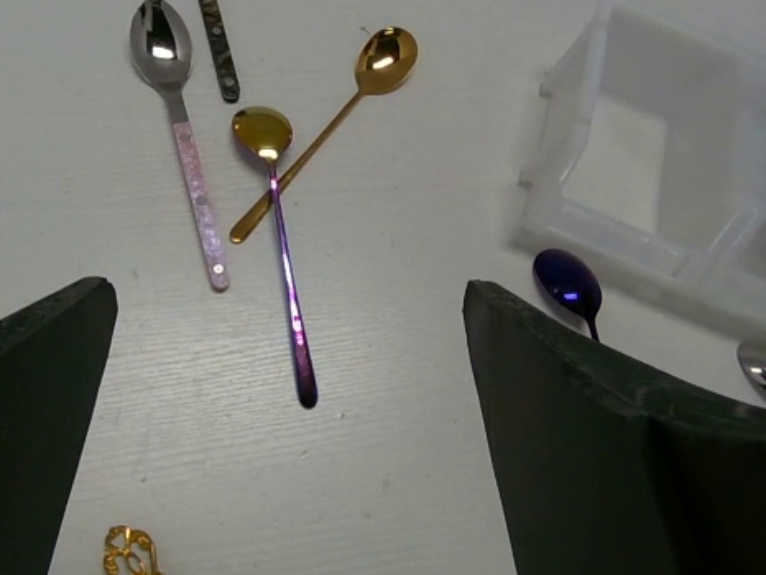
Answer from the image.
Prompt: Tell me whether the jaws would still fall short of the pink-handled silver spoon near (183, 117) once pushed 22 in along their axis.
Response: nope

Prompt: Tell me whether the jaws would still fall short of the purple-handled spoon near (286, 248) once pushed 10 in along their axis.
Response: nope

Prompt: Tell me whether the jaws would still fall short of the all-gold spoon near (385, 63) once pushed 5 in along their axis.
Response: yep

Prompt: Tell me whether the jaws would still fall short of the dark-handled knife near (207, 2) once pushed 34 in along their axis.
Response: nope

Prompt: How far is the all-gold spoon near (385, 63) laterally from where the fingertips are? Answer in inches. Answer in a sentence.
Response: The left-right offset of the all-gold spoon near (385, 63) with respect to the end effector is 2.3 in to the right.

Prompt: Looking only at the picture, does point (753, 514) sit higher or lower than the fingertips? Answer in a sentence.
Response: In the picture, point (753, 514) appears lower than the fingertips.

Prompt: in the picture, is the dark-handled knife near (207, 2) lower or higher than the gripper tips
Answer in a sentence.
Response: In the picture, the dark-handled knife near (207, 2) appears higher than the gripper tips.

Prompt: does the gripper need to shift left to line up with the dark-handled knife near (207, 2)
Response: yep

